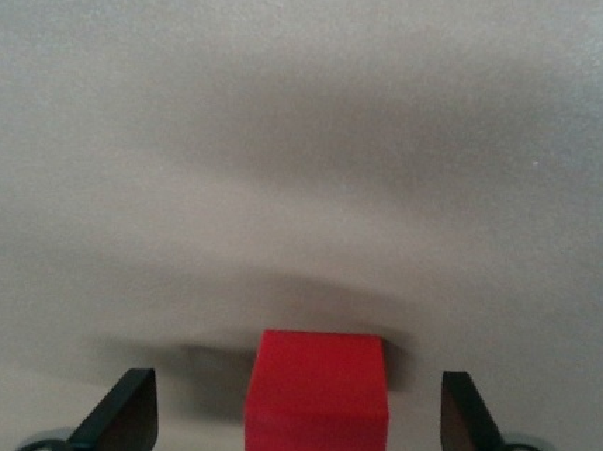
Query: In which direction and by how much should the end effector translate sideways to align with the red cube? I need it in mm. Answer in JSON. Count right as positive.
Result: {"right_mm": 7}
